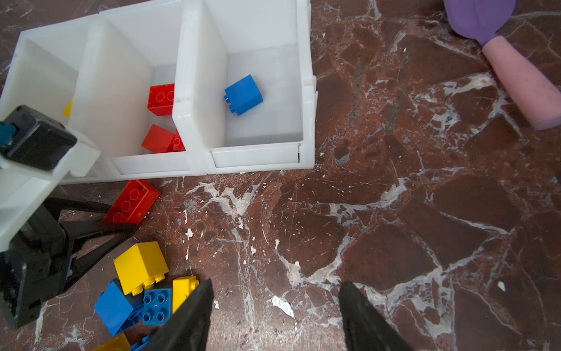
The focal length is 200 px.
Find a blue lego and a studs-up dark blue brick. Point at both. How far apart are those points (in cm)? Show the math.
Blue lego: pixel (242, 95), depth ≈ 24.9 cm
Studs-up dark blue brick: pixel (156, 296), depth ≈ 21.3 cm
Offset in the image plane ≈ 23.3 cm
Depth offset = 24.9 − 21.3 = 3.6 cm
Distance = √(offset in the image plane² + depth offset²) = √(23.3² + 3.6²) = 23.6 cm
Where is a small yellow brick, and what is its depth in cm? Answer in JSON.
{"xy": [185, 284], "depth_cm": 21.4}
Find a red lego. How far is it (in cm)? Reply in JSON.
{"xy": [139, 195], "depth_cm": 23.9}
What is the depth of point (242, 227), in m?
0.23
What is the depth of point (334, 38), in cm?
26.5
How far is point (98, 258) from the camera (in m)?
0.21
